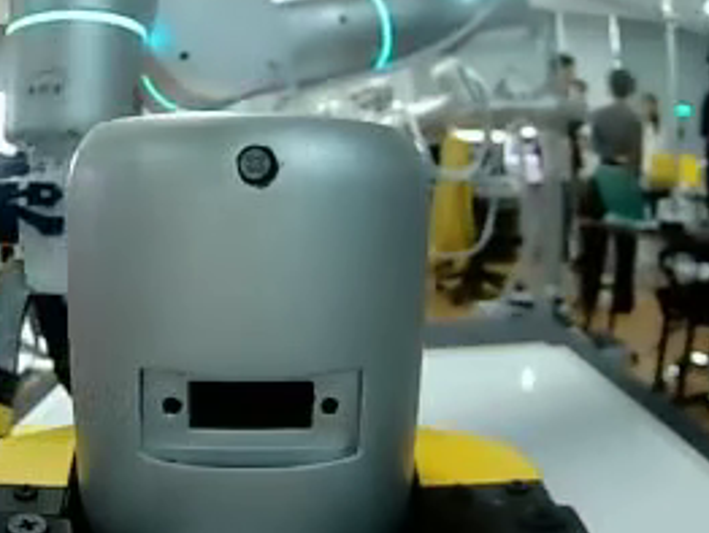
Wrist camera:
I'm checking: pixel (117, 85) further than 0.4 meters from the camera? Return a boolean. False
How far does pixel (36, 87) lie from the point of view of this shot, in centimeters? Estimated at 29.4 centimeters.
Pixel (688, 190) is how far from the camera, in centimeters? Somewhere near 394.1 centimeters.
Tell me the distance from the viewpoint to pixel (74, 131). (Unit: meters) Maybe 0.307 meters.
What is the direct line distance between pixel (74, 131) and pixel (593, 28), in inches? Roughly 202.8 inches.
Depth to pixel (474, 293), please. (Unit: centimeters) Roughly 399.0 centimeters from the viewpoint.
